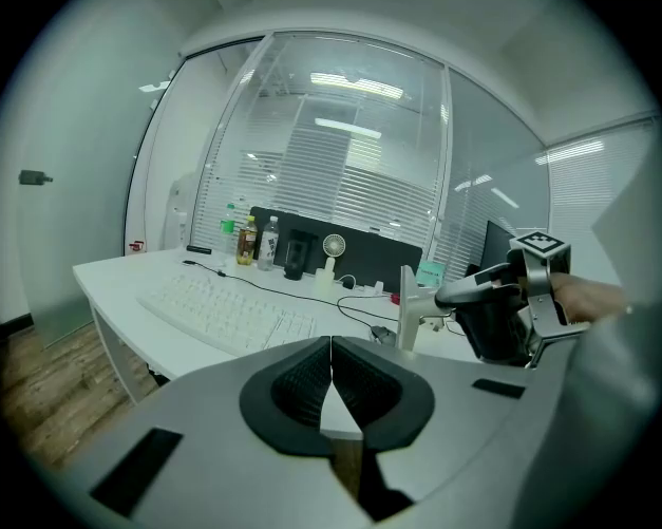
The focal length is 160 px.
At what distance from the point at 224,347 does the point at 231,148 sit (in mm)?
965

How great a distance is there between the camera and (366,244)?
65.5cm

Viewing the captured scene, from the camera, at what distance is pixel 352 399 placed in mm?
82

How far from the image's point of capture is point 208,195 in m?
0.698

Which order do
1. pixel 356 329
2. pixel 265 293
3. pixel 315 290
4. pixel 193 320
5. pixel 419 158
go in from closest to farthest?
pixel 193 320 < pixel 356 329 < pixel 265 293 < pixel 315 290 < pixel 419 158

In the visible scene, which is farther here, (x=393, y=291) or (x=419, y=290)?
(x=393, y=291)

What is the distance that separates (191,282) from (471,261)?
118.4 centimetres

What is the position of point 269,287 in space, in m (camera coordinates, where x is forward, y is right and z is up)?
(0.484, -0.194, -0.074)

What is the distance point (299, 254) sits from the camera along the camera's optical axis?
594 mm

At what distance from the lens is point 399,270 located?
676mm

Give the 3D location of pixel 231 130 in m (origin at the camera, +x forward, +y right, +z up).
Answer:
(0.644, -0.558, 0.755)

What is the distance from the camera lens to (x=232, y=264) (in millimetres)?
590

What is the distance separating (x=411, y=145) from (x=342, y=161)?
37.9 cm

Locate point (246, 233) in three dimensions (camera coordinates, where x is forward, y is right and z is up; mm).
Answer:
(578, -333, 121)

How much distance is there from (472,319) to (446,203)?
2.513 ft

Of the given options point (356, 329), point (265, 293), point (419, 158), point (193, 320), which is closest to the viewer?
point (193, 320)

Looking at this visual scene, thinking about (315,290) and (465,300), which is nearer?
(465,300)

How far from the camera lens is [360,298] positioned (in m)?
0.592

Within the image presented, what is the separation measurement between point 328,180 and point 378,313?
24.33 inches

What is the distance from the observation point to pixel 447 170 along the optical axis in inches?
24.85

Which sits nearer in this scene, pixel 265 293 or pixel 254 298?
pixel 254 298

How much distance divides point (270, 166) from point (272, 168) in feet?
0.057

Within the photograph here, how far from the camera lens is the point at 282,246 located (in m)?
0.659
